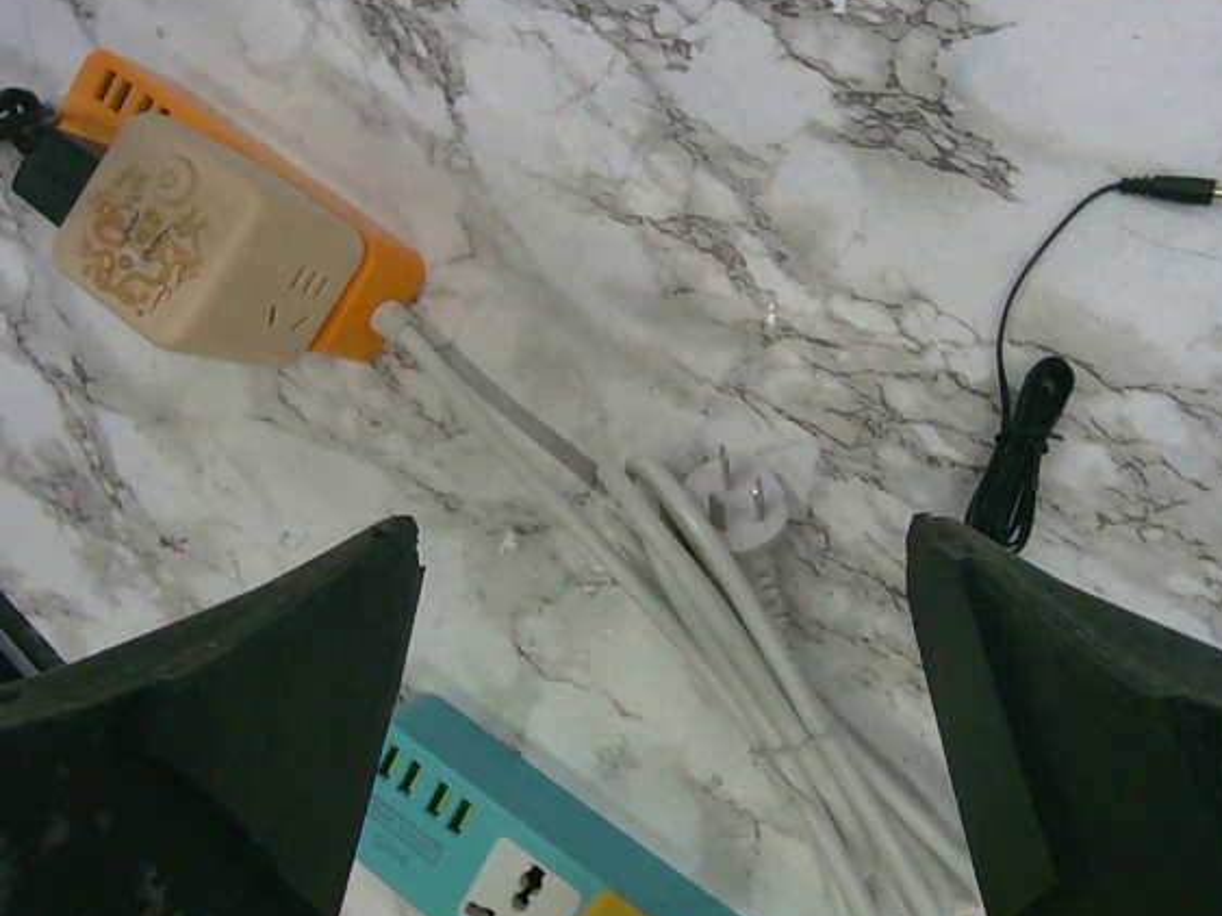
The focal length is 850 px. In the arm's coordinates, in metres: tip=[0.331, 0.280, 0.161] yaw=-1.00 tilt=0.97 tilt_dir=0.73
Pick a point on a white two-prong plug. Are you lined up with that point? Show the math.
White two-prong plug: pixel (741, 495)
Going straight down, the gripper lands at: (775, 519)
Offset right in the picture ~ -0.012 m
Offset up in the picture ~ 0.008 m
Picture right, in the arm's axes = (cos(yaw), sin(yaw)) = (cos(-1.00), sin(-1.00)) = (0.540, -0.841)
Picture up, in the arm's axes = (-sin(yaw), cos(yaw)) = (0.841, 0.540)
Move = offset right * picture right + offset up * picture up = -0.012 * (0.540, -0.841) + 0.008 * (0.841, 0.540) = (0.000, 0.014) m
Target = tip + move = (0.331, 0.280) + (0.000, 0.014) = (0.331, 0.294) m
Length of the move = sqrt(0.000**2 + 0.014**2) = 0.014 m
Lined up (within 0.02 m)? 0.014 < 0.02, so yes
